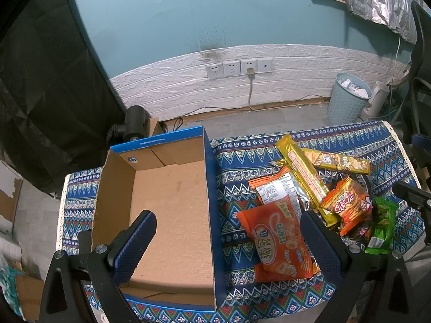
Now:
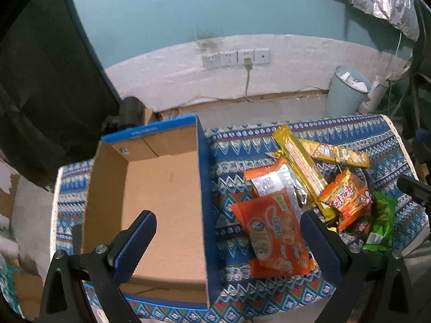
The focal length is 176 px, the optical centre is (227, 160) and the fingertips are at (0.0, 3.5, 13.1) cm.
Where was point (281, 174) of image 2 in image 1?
[285, 182]
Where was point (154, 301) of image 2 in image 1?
[161, 304]
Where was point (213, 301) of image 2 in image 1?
[219, 305]
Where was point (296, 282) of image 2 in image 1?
[300, 285]
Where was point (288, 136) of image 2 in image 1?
[291, 145]
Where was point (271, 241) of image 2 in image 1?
[275, 246]
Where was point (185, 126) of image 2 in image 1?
[192, 137]
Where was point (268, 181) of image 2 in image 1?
[272, 189]
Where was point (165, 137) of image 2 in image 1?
[173, 147]
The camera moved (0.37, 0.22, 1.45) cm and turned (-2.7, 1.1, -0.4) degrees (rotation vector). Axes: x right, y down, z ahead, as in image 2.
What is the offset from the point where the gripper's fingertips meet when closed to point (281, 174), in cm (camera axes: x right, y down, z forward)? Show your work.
Match in image 1: (285, 182)
Lens distortion: small
Corrected for the turn = (285, 182) rotated by (2.7, -1.1, 0.4) degrees = (281, 174)
Parallax in x = 281 - 281 = 0 px, too small to triangulate
Depth ≈ 31.2 cm
Right of the camera ≈ 10.1 cm
Down from the camera ≈ 2.6 cm
From the fingertips = (right, down, depth) - fingertips = (10.1, 2.6, 31.2) - (0.0, 3.5, 13.1) = (10.1, -0.9, 18.1) cm
Is that point where the fingertips would close? no
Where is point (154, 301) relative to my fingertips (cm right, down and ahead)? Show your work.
Match in image 1: (161, 304)
Lens distortion: too large to triangulate
Depth ≈ 16.9 cm
Right of the camera ≈ -10.1 cm
Down from the camera ≈ 19.5 cm
From the fingertips = (right, down, depth) - fingertips = (-10.1, 19.5, 16.9) - (0.0, 3.5, 13.1) = (-10.1, 16.0, 3.8) cm
Is that point where the fingertips would close? no
